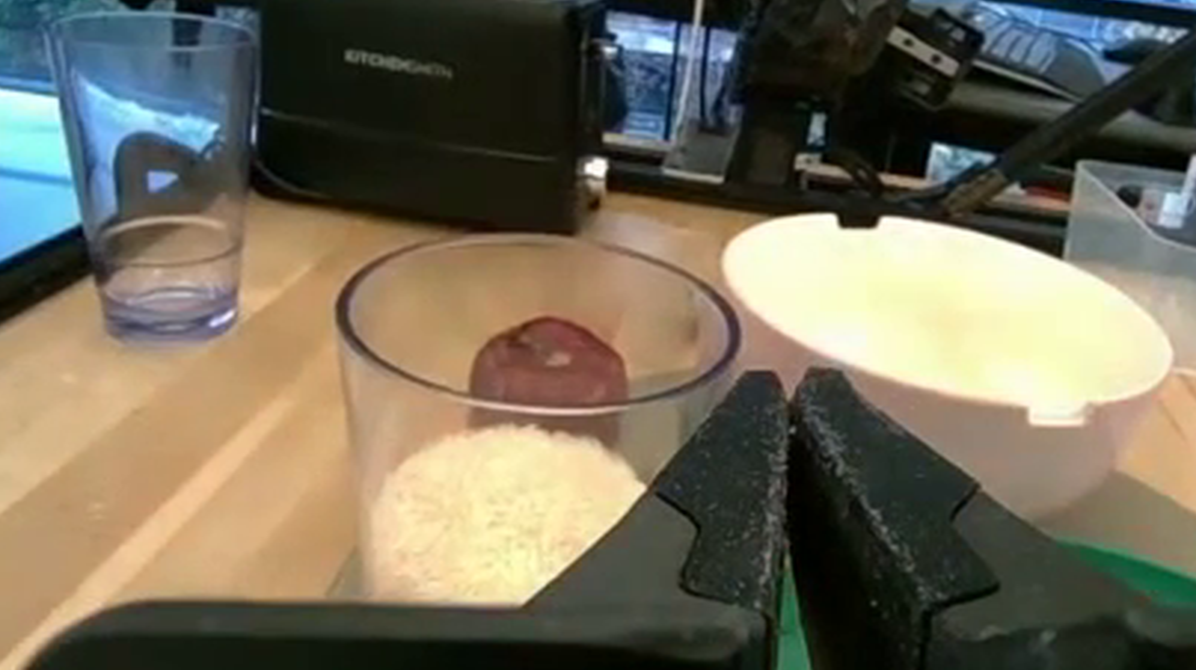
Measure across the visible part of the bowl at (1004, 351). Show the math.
Actual span: about 17.8 cm
Opposite edges: (754, 229), (1128, 435)
Apparent span = sqrt((1128 - 754)^2 + (435 - 229)^2) = 427 px
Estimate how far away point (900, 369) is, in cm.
47.2
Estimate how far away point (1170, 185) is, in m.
0.73
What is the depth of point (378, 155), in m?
0.63
